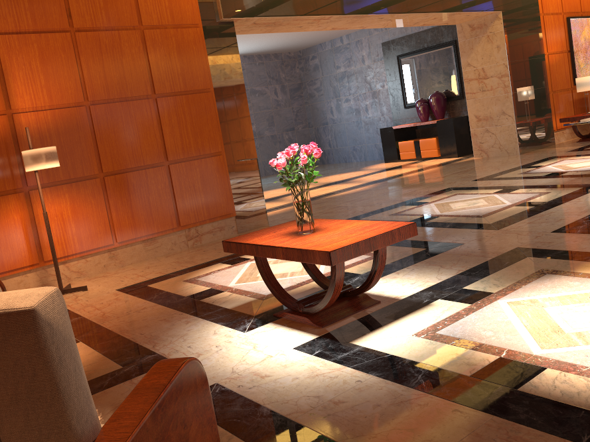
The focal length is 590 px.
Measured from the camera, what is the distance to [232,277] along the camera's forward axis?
210 inches

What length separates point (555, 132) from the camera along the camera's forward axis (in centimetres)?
1228

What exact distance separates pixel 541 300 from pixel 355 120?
13.1 meters

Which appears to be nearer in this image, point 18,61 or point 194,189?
point 18,61

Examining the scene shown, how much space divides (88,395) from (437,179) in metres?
8.80

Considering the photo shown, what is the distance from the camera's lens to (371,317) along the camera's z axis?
12.1ft

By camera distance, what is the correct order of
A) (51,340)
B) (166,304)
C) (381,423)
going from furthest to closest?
(166,304), (381,423), (51,340)

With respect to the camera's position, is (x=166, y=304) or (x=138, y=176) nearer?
(x=166, y=304)

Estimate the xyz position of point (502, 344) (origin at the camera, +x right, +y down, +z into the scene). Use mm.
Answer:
(1029, 615, 2970)

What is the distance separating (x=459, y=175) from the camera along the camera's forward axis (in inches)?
386

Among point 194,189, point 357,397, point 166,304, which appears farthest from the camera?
point 194,189

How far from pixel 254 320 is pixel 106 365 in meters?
0.98

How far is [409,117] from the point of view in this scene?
14.6m

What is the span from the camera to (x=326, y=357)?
3.18m

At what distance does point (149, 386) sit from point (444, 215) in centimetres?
533

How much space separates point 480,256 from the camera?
465 cm

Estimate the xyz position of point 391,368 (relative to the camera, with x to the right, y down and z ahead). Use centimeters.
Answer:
(47, 72, 292)

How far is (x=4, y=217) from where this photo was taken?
5909mm

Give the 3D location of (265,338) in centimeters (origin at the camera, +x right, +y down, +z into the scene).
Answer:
(-18, 71, 363)

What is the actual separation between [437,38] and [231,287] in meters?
10.4

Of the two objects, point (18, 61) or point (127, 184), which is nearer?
point (18, 61)

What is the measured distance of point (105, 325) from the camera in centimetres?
449

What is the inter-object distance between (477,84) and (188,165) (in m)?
7.03
